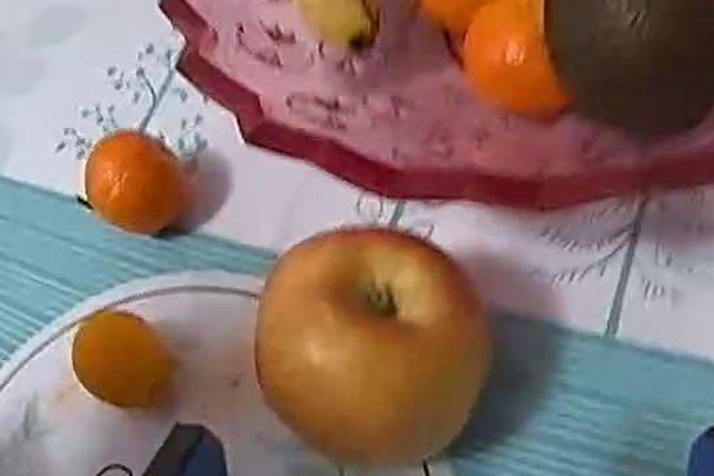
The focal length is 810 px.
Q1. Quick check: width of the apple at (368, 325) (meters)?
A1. 0.061 m

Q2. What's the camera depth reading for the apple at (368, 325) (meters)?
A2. 0.192 m

